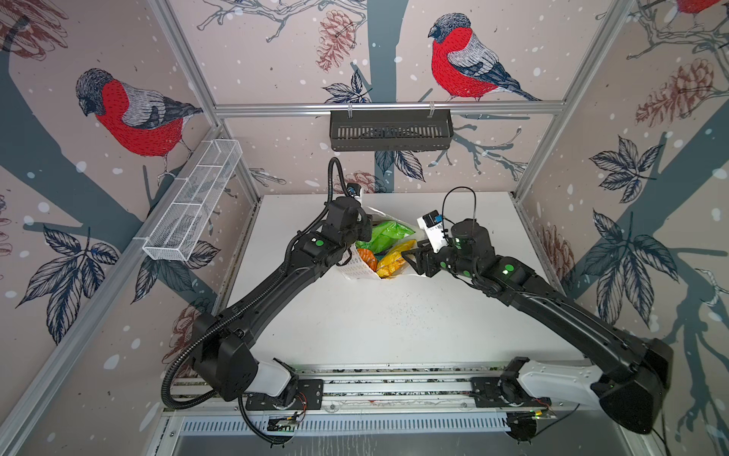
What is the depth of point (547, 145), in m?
1.036
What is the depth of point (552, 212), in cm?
111.2
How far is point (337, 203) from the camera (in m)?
0.579
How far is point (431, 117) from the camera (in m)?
0.947
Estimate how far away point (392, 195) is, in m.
1.270
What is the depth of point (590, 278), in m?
0.854
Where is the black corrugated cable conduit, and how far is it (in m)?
(245, 310), 0.434 m
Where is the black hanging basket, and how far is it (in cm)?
(349, 132), 95.0 cm
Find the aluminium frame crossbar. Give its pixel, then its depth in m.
(429, 109), 0.915 m
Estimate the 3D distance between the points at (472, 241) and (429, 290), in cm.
46.7
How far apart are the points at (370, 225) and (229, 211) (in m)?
0.678
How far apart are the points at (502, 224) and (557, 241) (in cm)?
19.7
